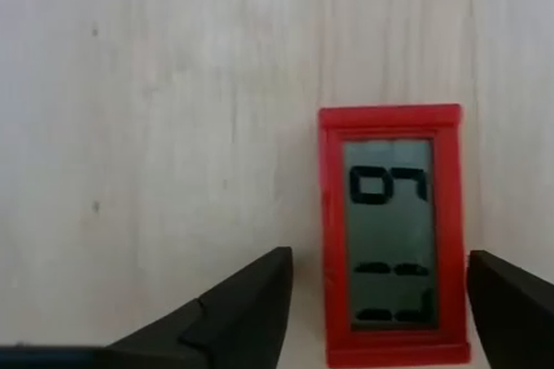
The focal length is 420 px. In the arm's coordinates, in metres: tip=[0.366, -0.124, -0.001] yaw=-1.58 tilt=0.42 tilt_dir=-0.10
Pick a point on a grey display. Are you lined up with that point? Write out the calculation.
Grey display: at (390, 236)
Spot straight below the gripper: (378, 266)
Offset right in the image: about 0.002 m
Offset up in the image: about 0.008 m
Image right, in the arm's axes = (cos(yaw), sin(yaw)) = (cos(-1.58), sin(-1.58)) = (-0.009, -1.000)
Image up, in the arm's axes = (-sin(yaw), cos(yaw)) = (1.000, -0.009)
Move = offset right * image right + offset up * image up = 0.002 * (-0.009, -1.000) + 0.008 * (1.000, -0.009) = (0.008, -0.002) m
New position = tip + move = (0.366, -0.124) + (0.008, -0.002) = (0.374, -0.126) m
Distance to move = sqrt(0.008^2 + (-0.002)^2) = 0.008 m
Lined up (within 0.02 m)? 0.008 < 0.02, so yes
